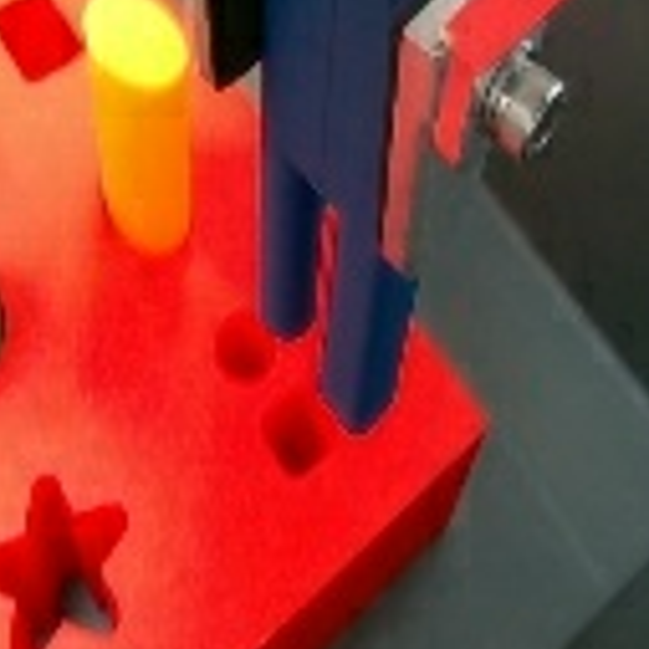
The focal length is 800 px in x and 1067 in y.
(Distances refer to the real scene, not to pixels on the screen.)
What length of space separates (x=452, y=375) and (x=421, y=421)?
0.052 feet

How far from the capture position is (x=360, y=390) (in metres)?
0.188

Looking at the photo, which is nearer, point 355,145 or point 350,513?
point 355,145

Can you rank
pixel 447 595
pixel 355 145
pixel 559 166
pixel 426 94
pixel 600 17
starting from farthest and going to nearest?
1. pixel 559 166
2. pixel 600 17
3. pixel 447 595
4. pixel 355 145
5. pixel 426 94

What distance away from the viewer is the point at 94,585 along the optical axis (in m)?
0.228

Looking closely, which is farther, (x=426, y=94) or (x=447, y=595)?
(x=447, y=595)

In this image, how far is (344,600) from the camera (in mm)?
230

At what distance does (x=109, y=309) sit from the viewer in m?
0.235

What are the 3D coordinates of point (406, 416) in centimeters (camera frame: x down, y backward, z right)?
(2.0, -23.1, 2.3)

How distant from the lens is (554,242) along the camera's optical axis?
0.321m

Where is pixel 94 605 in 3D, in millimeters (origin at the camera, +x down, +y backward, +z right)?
(62, -234, -68)

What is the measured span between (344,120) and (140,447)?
104mm

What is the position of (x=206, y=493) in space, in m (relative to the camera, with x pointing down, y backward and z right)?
(0.034, -0.213, -0.031)

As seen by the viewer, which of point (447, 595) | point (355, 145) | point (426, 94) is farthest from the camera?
point (447, 595)

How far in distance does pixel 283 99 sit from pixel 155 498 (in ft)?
0.306

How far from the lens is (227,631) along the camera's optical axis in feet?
0.650

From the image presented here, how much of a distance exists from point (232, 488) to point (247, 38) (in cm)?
9.7

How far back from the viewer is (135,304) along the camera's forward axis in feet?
0.775

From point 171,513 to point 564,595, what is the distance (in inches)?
5.27

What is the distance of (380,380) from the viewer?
7.41 inches

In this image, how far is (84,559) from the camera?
0.724 feet

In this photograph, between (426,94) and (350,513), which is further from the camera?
(350,513)
